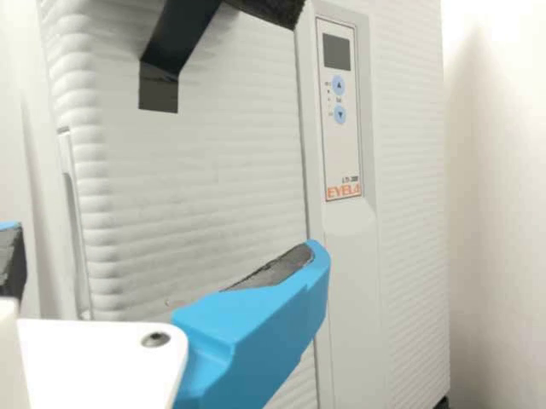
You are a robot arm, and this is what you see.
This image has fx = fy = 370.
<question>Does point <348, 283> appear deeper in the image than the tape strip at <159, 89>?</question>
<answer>yes</answer>
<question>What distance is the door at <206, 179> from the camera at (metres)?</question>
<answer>roughly 0.180 m</answer>
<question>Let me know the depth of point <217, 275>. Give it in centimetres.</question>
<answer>roughly 18.5 cm</answer>
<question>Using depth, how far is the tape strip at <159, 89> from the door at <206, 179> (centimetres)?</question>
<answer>roughly 4.5 cm</answer>
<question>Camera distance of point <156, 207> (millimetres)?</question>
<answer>roughly 166 mm</answer>
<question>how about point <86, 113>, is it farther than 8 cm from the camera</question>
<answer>yes</answer>
